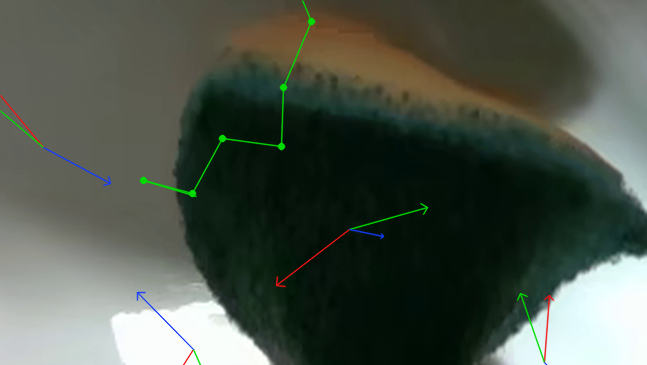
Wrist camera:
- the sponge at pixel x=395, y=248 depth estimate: 81 mm.
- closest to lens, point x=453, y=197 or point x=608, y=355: Point x=453, y=197.
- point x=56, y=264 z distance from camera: 115 mm.
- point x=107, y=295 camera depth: 117 mm.
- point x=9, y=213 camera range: 111 mm.
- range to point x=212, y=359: 123 mm.
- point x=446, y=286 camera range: 81 mm.
